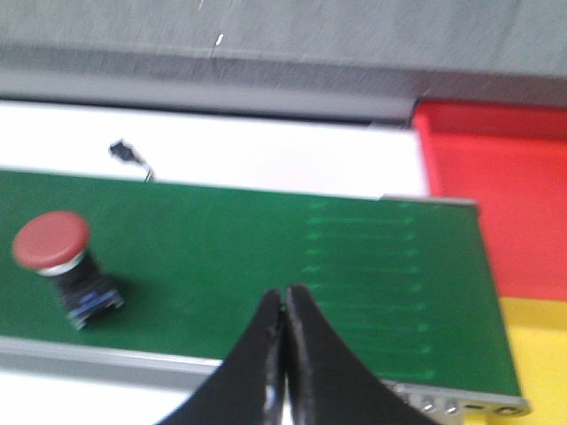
Which of point (12, 61) or point (403, 252) is the shorter distance from the camera? Return JSON.
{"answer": "point (403, 252)"}
Depth ordering question: point (431, 59) in front of point (66, 221) relative to the camera? Return JSON.
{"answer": false}
Check whether point (415, 386) lies at a greater depth than point (81, 374). Return JSON.
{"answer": false}
Could you check if point (297, 180) is closer to the camera than 24 cm? Return JSON.
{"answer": false}
How far are point (81, 374) and point (431, 59) from each other (cm)? Return JSON.
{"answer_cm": 42.3}
Please determine how far apart point (403, 252) and point (66, 221) are. [cm] Return JSON.
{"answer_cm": 22.6}
If I drew a straight line from point (297, 180) to point (415, 386), how long would it be (cm)? Return JSON.
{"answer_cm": 24.9}
